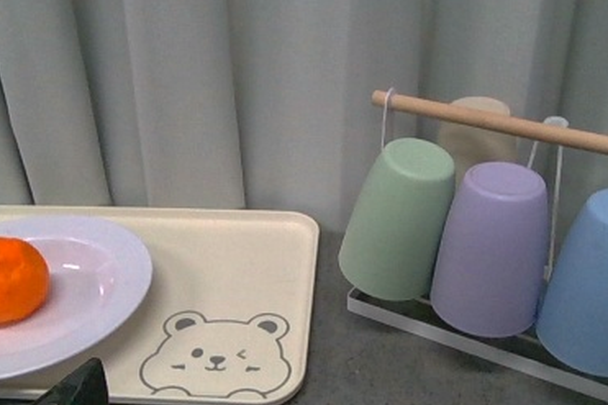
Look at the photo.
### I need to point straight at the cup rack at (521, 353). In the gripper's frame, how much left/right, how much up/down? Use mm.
right: 154, then down: 262

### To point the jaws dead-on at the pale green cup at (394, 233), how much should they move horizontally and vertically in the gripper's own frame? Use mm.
right: 52, then down: 169

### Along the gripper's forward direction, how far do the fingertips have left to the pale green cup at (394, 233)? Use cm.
33.2

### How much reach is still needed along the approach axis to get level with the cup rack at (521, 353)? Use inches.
12.1

